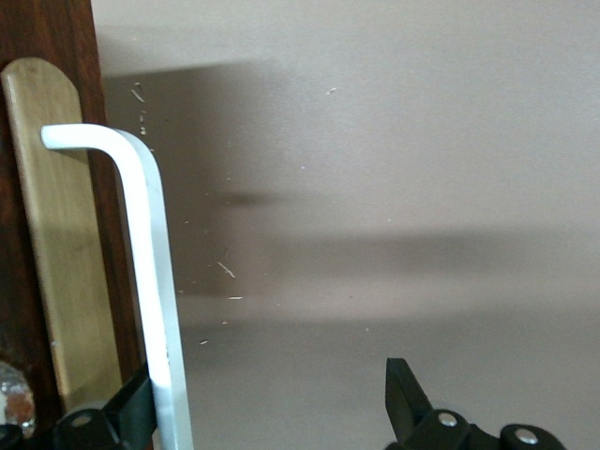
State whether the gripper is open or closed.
The gripper is open.

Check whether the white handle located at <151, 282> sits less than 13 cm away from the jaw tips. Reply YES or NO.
YES.

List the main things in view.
White bent bar, dark brown wood, light wooden strip, grey surface, black gripper fingers

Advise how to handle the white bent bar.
Grip it firmly and pull gently.

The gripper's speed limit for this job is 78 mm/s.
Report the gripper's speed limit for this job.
78 mm/s

